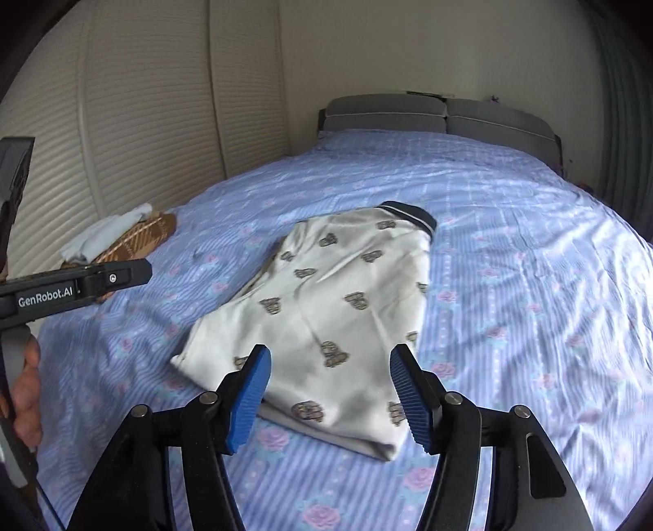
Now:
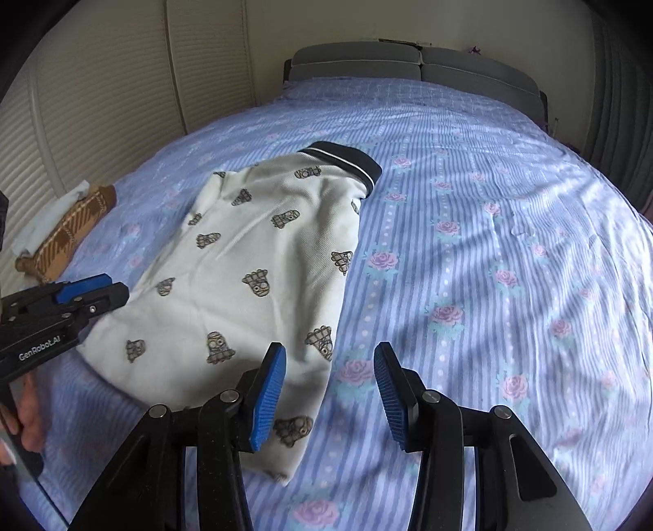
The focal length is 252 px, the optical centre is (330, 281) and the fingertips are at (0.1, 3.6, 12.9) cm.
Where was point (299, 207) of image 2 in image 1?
[383, 248]
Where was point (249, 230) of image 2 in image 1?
[343, 266]
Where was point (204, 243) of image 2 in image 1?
[303, 275]
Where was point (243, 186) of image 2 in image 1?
[328, 232]
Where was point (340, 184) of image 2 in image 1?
[412, 234]
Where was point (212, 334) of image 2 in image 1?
[325, 343]
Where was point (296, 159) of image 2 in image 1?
[375, 214]
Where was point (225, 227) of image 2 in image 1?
[320, 263]
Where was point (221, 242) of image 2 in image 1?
[319, 275]
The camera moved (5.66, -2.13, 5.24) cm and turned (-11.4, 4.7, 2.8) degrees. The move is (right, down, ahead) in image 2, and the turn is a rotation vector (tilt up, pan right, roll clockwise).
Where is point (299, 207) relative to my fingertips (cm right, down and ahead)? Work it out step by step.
Match in image 1: (383, 248)
Lens distortion: small
Corrected for the turn = (383, 248) rotated by (11.4, -4.7, -2.8) degrees = (361, 194)
Shift in x = 361 - 299 = 62 px
Pixels from centre = 361 - 330 = 31 px
Depth = (focal length × move right - pixels from centre × move ahead) / shift = (252 × 5.66 - 31 × 5.24) / 62 = (1426.32 - 162.44) / 62 = 1263.88 / 62 = 20.4 cm
Right of the camera ≈ -2.6 cm
Down from the camera ≈ -6.2 cm
Offset = (right, down, depth) - fingertips = (-2.6, -6.2, 20.4) - (0.1, 3.6, 12.9) = (-2.7, -9.8, 7.5) cm
If I closed now, would that point be between the fingertips? no
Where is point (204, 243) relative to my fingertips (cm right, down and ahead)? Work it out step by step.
Match in image 1: (303, 275)
Lens distortion: too large to triangulate
Estimated depth ≈ 19.1 cm
Right of the camera ≈ -10.5 cm
Down from the camera ≈ -3.1 cm
Offset = (right, down, depth) - fingertips = (-10.5, -3.1, 19.1) - (0.1, 3.6, 12.9) = (-10.6, -6.7, 6.2) cm
If I closed now, would that point be between the fingertips? no
